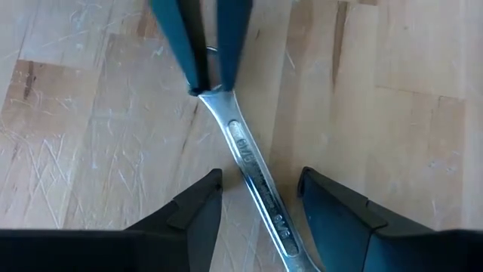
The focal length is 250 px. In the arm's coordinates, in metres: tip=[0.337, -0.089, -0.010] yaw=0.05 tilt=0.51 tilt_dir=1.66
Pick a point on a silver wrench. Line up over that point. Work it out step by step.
Silver wrench: pixel (253, 170)
Going straight down, the gripper lands at: (265, 180)
Offset right in the picture: about -0.006 m
Offset up in the picture: about 0.004 m
Picture right, in the arm's axes = (cos(yaw), sin(yaw)) = (cos(0.05), sin(0.05)) = (0.999, 0.050)
Picture up, in the arm's axes = (-sin(yaw), cos(yaw)) = (-0.050, 0.999)
Move = offset right * picture right + offset up * picture up = -0.006 * (0.999, 0.050) + 0.004 * (-0.050, 0.999) = (-0.006, 0.004) m
New position = tip + move = (0.337, -0.089) + (-0.006, 0.004) = (0.331, -0.085) m
Length of the move = sqrt((-0.006)^2 + 0.004^2) = 0.007 m
Lined up before moving (within 0.02 m)? 0.007 < 0.02, so yes
